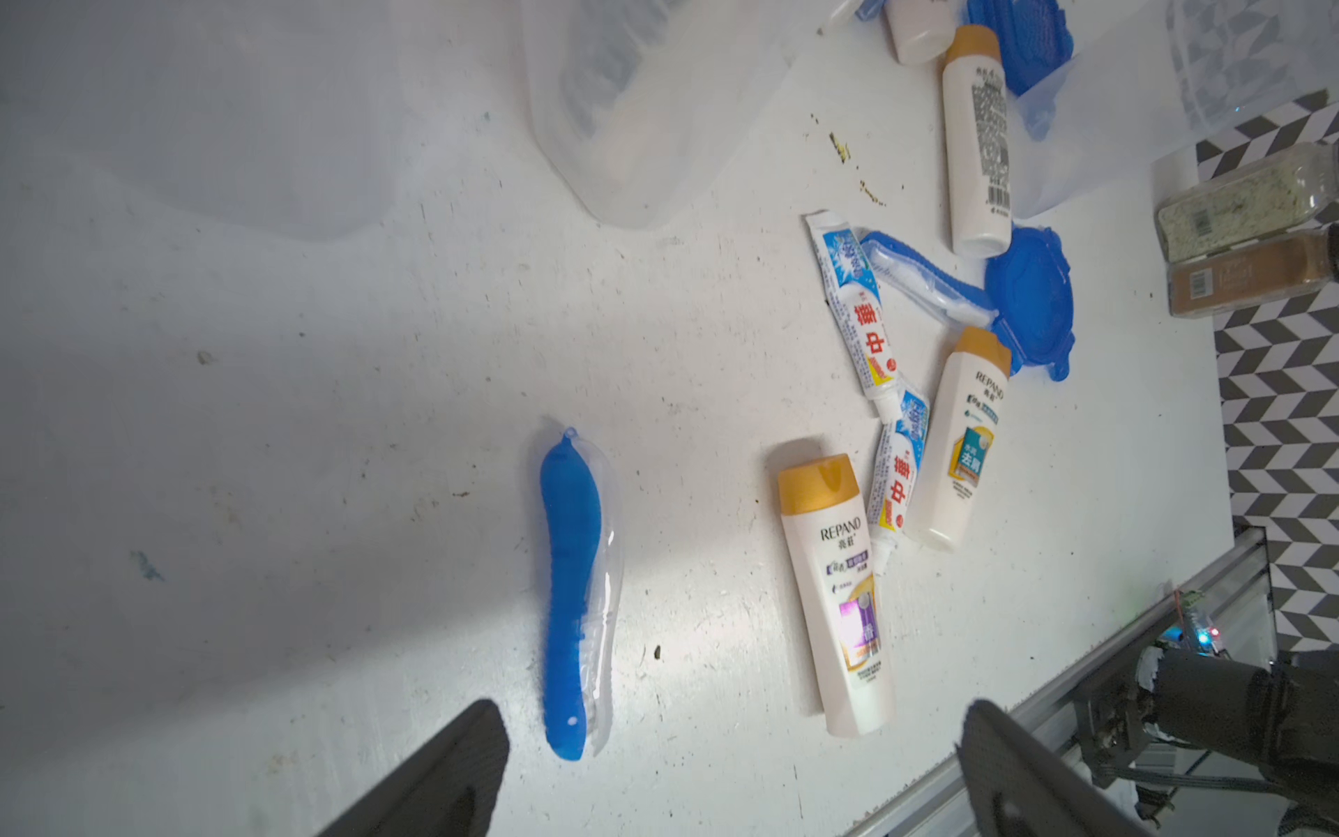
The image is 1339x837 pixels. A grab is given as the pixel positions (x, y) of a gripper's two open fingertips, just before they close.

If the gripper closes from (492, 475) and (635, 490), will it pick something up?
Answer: Yes

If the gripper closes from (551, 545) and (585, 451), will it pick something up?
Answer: No

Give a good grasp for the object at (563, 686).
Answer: [[518, 502], [614, 493]]

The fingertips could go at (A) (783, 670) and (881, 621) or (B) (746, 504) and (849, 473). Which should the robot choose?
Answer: A

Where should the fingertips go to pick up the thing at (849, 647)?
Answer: [[766, 661], [890, 612]]

